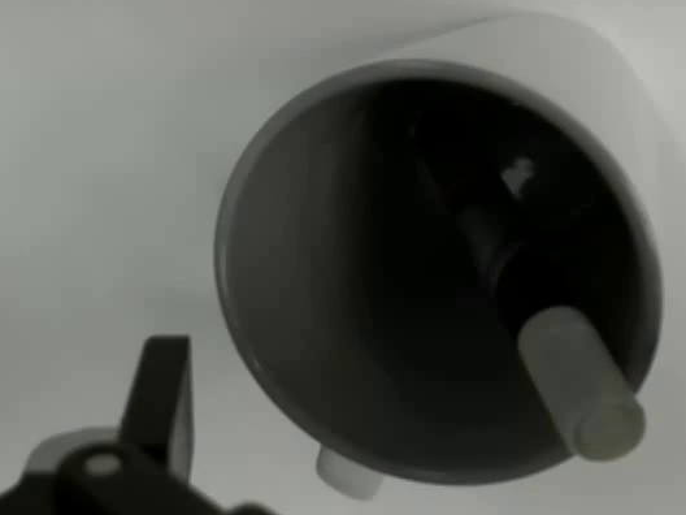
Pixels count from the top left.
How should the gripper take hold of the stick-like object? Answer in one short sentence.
Grip the pale end that sticks out past the rim and draw it out along its length.
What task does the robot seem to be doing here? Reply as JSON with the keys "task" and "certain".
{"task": "putting a marker-like stick into a cup or taking it out", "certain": false}
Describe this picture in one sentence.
A dim, nearly colourless view looks into a pale round cup with a dark interior and a marker-like stick leaning against its rim, on a light surface with part of a dark gripper at the lower left.
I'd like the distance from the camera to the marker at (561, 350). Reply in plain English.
The distance between the lens and the marker at (561, 350) is 7.1 in.
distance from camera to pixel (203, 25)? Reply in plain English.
The camera is separated from pixel (203, 25) by 12.6 in.
